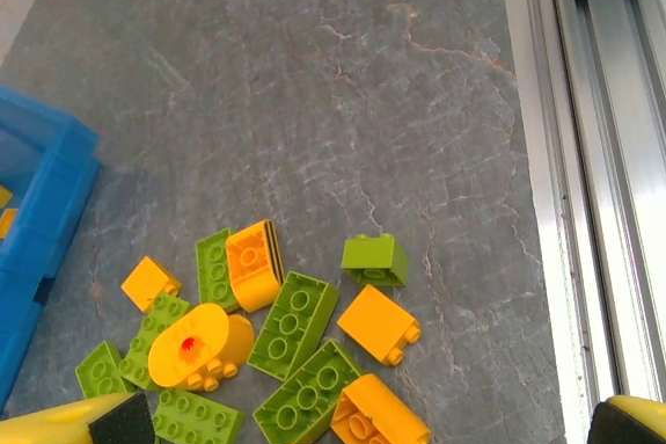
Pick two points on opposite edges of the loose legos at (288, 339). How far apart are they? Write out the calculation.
Actual size ≈ 6.5 cm
Edge pixels: (270, 376), (318, 280)
Apparent size = √((318 - 270)² + (376 - 280)²) = 107 px
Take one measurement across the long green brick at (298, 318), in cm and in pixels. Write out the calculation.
Actual size ≈ 6.5 cm
Edge pixels: (270, 376), (318, 279)
Apparent size = √((318 - 270)² + (376 - 279)²) = 108 px
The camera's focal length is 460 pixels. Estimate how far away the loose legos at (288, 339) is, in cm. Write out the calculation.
Distance = focal length · actual size / apparent size = 460 · 6.5 / 107 = 27.9 cm
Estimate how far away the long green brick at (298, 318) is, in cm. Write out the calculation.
Distance = focal length · actual size / apparent size = 460 · 6.5 / 108 = 27.7 cm
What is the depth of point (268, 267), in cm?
30.3
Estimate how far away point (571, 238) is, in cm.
26.7
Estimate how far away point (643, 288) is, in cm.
23.9
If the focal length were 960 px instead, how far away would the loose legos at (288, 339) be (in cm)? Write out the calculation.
Distance = focal length · actual size / apparent size = 960 · 6.5 / 107 = 58.3 cm
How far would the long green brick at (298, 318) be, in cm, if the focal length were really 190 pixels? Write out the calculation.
Distance = focal length · actual size / apparent size = 190 · 6.5 / 108 = 11.4 cm
